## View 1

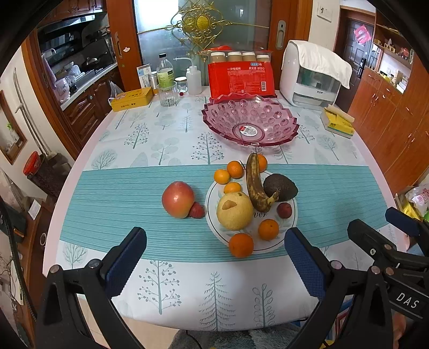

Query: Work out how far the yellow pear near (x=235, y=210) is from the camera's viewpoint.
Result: 0.276 meters
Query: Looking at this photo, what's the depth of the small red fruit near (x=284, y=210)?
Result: 0.306 meters
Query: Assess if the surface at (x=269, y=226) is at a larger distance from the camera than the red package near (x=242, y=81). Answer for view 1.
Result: no
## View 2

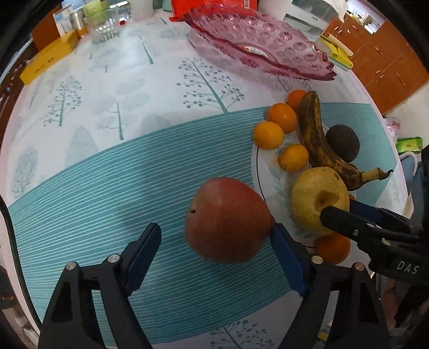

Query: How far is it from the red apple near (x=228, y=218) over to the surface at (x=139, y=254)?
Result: 0.056 meters
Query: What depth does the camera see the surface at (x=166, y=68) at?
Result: 0.197 meters
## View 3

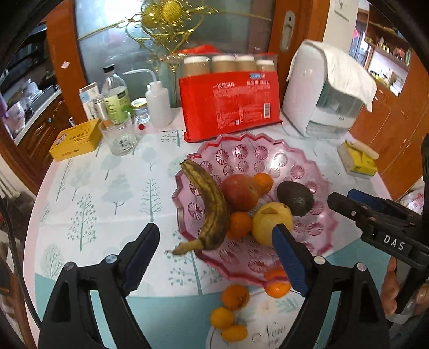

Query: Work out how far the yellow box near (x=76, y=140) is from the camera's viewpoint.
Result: 0.333 meters
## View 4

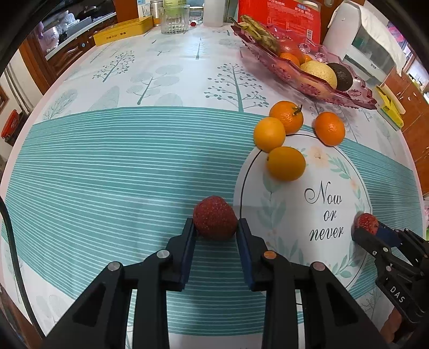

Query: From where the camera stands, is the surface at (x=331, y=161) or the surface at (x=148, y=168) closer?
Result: the surface at (x=148, y=168)
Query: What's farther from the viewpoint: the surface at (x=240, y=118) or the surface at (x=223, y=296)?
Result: the surface at (x=240, y=118)
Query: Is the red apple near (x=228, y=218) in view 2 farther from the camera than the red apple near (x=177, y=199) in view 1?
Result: no
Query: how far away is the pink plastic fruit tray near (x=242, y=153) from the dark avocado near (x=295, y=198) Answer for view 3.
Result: 0.139 meters
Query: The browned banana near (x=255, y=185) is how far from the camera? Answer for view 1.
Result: 0.332 meters
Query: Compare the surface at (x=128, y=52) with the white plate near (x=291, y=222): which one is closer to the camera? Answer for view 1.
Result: the white plate near (x=291, y=222)
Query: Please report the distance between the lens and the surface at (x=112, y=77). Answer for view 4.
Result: 0.201 meters
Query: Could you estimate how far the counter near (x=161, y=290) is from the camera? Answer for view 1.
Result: 0.241 meters
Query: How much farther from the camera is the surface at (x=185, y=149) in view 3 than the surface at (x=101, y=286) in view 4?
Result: 0.329 meters
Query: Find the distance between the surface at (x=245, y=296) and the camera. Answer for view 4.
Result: 0.110 meters
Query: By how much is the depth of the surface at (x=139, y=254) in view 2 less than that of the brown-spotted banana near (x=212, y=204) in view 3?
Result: 0.145 meters
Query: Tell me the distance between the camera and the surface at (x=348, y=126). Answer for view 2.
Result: 0.245 meters
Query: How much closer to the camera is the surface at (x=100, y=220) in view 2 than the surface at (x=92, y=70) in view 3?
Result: 0.193 meters
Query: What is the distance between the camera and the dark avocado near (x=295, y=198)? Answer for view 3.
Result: 0.244 meters
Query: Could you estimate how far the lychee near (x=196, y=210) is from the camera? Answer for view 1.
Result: 0.308 meters
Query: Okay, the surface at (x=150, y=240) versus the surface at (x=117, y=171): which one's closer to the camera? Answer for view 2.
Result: the surface at (x=150, y=240)
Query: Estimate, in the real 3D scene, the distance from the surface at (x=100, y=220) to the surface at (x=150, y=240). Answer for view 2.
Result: 0.090 meters
